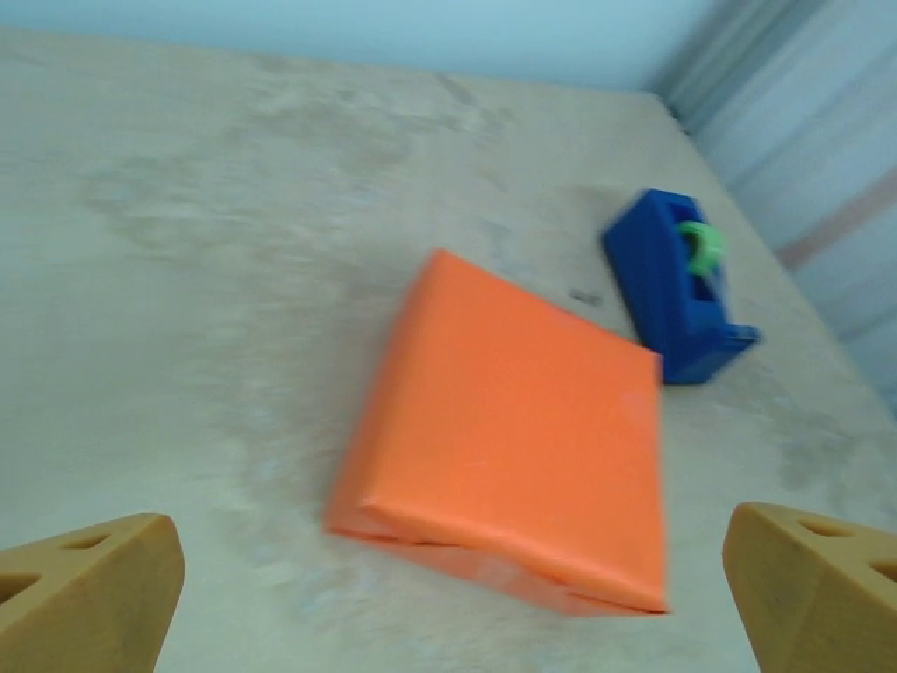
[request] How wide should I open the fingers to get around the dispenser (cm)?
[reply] 8.2cm
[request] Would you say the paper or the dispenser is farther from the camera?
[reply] the dispenser
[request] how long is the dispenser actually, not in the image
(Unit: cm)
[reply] 15.7cm
